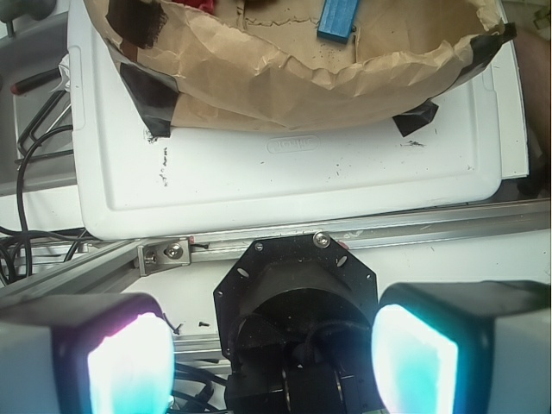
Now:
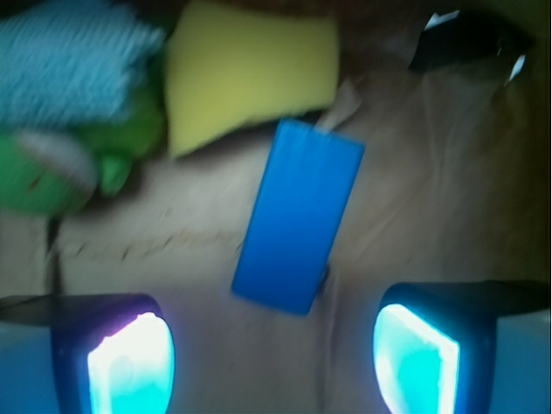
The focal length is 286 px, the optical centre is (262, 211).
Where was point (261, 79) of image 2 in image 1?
out of view
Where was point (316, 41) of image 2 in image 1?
out of view
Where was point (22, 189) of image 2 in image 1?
out of view
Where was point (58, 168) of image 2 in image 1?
out of view
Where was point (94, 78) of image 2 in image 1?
out of view
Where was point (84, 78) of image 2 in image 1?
out of view
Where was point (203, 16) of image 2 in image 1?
out of view
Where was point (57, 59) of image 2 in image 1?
out of view
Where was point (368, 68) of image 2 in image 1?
out of view
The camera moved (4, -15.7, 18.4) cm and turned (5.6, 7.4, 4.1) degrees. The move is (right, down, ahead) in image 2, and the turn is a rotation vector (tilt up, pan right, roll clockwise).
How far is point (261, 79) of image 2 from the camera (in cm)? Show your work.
In image 1: out of view, so can't triangulate
Depth ≈ 8.7 cm
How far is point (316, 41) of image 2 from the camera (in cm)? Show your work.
In image 1: out of view, so can't triangulate
Depth ≈ 8.7 cm
